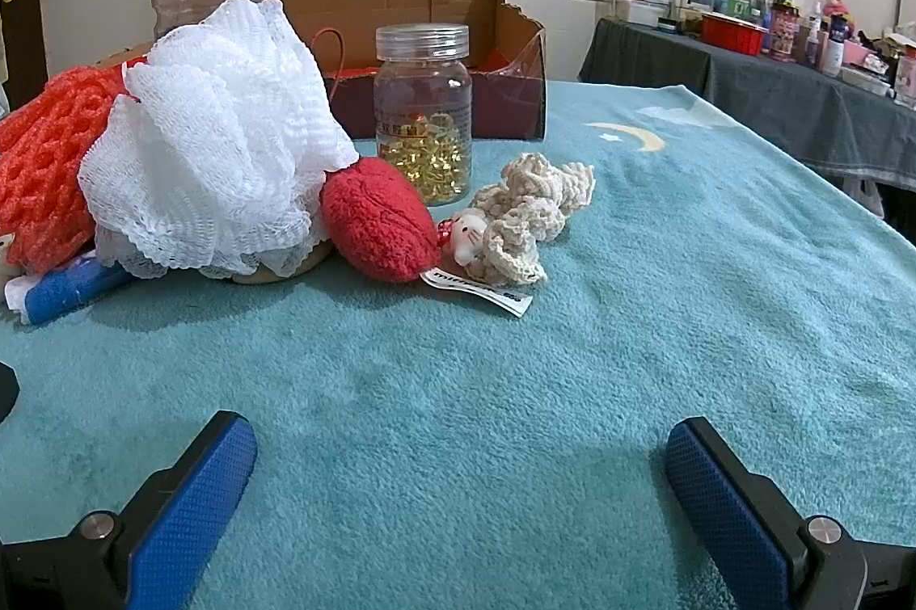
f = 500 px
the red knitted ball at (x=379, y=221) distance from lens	14.7 cm.
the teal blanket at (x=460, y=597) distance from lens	7.9 cm.
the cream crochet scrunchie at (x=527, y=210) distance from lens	15.4 cm.
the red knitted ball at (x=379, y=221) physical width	3.0 cm.
